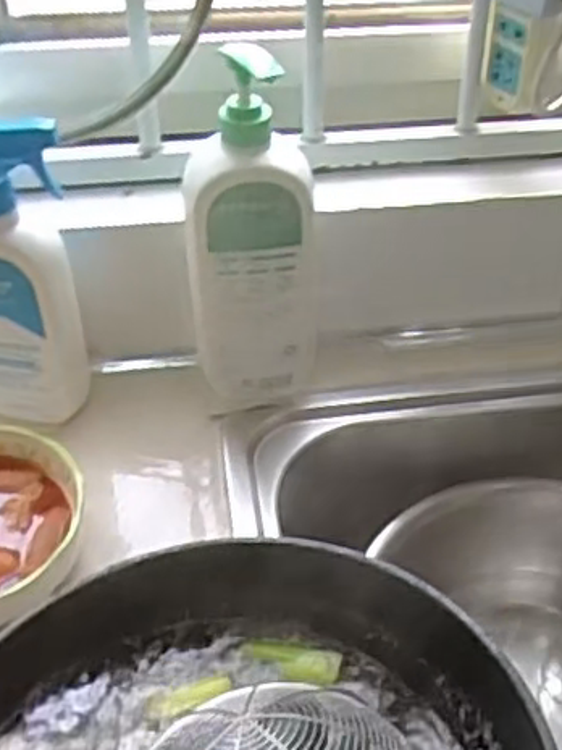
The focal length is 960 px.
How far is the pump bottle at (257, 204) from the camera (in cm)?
68.8
